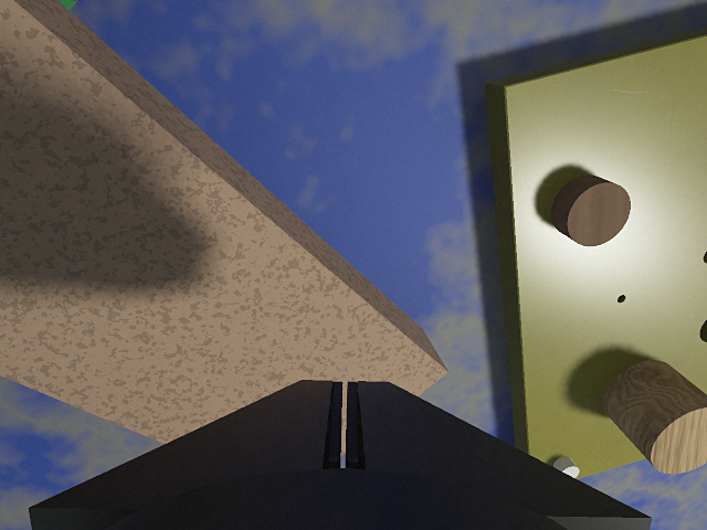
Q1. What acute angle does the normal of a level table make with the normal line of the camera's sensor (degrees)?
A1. 27

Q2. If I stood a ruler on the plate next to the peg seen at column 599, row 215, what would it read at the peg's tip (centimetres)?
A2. 1.1

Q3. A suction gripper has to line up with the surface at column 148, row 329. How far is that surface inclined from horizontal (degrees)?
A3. 9

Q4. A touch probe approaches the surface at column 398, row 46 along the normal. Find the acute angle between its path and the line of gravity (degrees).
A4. 0

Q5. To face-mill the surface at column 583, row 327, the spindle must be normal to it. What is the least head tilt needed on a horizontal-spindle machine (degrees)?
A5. 90

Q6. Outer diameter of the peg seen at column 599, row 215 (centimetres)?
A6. 2.5

